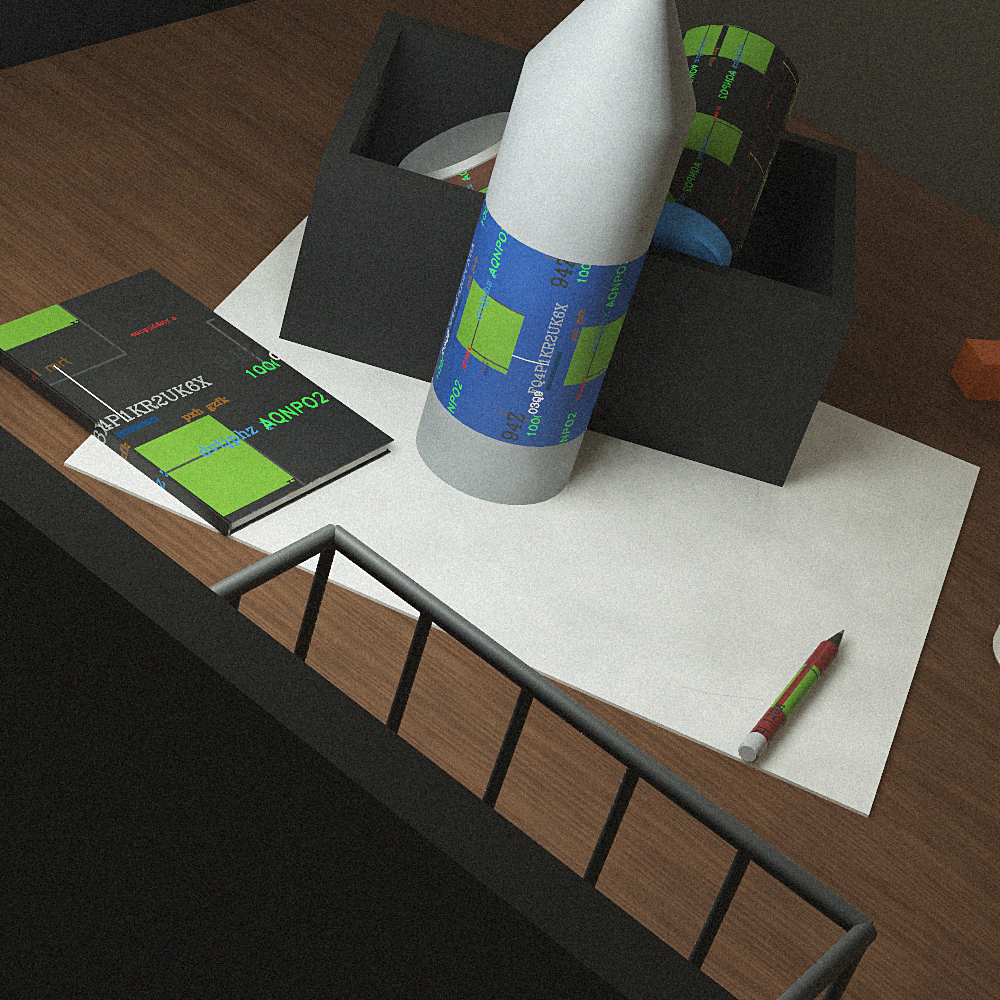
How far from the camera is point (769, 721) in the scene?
1123 mm

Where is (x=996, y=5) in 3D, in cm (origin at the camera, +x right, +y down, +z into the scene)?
(88.6, -88.2, 407.3)

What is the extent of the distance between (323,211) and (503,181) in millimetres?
146

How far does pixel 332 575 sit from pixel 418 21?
0.41 metres

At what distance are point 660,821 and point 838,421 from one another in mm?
394

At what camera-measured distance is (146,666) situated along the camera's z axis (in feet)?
1.81

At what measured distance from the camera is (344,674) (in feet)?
3.58

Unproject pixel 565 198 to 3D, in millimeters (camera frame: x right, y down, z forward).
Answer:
(32, -147, 1116)

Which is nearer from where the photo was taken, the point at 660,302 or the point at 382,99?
the point at 660,302

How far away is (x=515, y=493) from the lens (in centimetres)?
122.3

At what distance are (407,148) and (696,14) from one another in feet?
7.79

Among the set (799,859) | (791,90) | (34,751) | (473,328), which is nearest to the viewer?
(34,751)

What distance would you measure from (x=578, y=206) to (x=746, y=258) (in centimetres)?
34.3

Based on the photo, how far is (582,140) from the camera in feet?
3.60

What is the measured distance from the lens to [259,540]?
45.26 inches

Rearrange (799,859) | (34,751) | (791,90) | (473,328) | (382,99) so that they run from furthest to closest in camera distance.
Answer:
(382,99)
(791,90)
(473,328)
(799,859)
(34,751)

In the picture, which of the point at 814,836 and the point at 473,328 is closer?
the point at 814,836

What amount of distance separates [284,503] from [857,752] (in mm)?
317

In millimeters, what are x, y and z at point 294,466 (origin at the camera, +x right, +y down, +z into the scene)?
(-107, -17, 1190)

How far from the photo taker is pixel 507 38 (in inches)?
66.45

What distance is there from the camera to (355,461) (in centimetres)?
121.5

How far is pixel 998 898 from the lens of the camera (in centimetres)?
108.3
